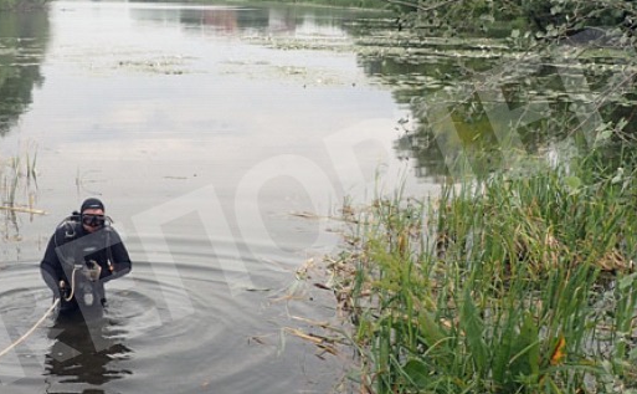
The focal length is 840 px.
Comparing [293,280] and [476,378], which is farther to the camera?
[293,280]

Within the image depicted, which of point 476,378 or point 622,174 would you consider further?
point 476,378

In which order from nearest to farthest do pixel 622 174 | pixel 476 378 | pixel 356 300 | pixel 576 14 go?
pixel 622 174 → pixel 576 14 → pixel 476 378 → pixel 356 300

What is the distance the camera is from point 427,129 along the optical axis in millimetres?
14834

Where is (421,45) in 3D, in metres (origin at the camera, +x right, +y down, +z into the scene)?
(4.18, -6.15, 34.18)

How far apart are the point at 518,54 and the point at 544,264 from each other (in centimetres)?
386

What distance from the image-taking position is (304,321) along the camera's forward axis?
7471 mm

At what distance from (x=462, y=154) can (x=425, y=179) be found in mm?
3656

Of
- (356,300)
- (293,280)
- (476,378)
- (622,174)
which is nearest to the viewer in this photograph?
(622,174)

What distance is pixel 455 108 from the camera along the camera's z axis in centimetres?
486

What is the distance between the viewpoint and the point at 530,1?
4071 mm

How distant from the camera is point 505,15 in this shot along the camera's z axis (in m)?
4.46

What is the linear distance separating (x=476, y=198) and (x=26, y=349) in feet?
14.5

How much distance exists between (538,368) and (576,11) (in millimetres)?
2389

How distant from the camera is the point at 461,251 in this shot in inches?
271

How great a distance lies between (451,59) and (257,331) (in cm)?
2081

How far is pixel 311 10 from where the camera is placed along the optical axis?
7865 cm

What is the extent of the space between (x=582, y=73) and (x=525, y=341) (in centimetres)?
173

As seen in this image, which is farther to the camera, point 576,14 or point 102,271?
point 102,271

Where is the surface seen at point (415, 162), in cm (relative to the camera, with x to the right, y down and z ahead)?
(165, -59, 1429)

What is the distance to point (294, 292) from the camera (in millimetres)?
8204

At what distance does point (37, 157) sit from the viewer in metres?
14.4

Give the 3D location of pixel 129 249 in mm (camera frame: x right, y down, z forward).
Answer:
(-2192, 606, 9670)
